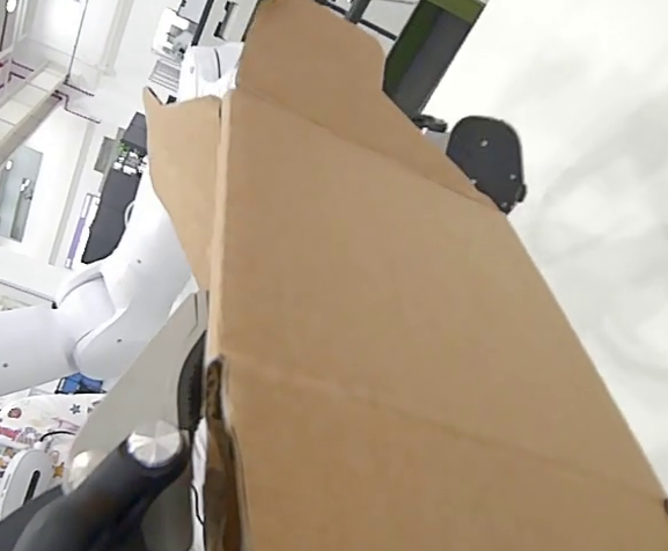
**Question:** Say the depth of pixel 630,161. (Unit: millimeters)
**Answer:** 347

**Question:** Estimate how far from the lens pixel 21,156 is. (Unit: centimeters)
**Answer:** 568.4

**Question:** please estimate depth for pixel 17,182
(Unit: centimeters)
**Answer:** 566.3

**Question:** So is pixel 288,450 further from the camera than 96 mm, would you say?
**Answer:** no

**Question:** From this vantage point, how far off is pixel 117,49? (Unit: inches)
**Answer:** 238.4

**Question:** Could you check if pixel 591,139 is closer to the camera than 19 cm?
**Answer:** no

